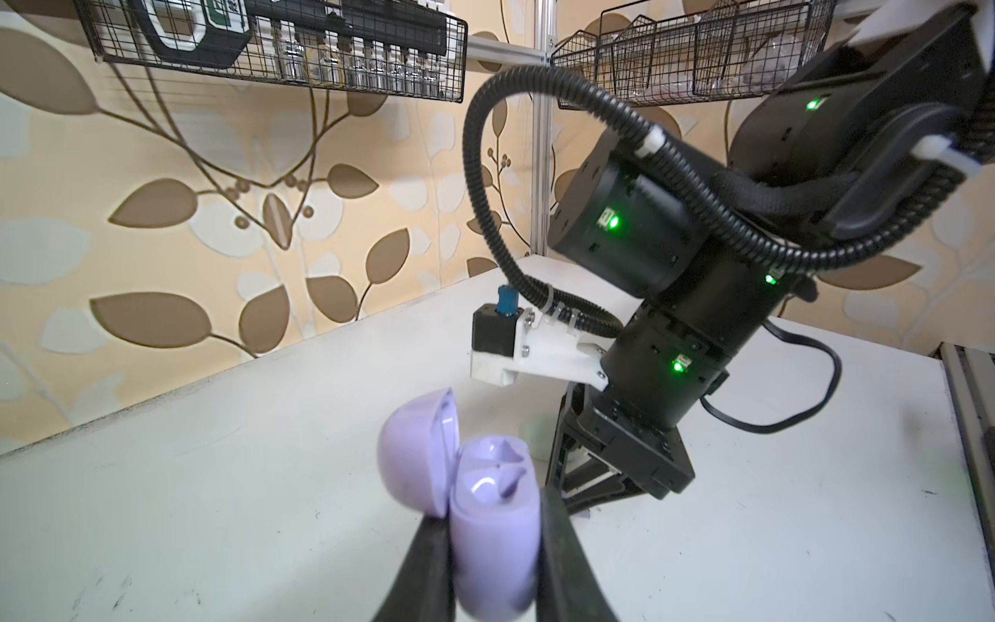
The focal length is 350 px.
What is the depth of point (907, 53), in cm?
13.9
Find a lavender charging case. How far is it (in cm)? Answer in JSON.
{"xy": [474, 484], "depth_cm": 7.9}
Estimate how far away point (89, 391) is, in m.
0.422
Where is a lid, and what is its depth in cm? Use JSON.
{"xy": [420, 433], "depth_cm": 8.0}
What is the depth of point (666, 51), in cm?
58.8
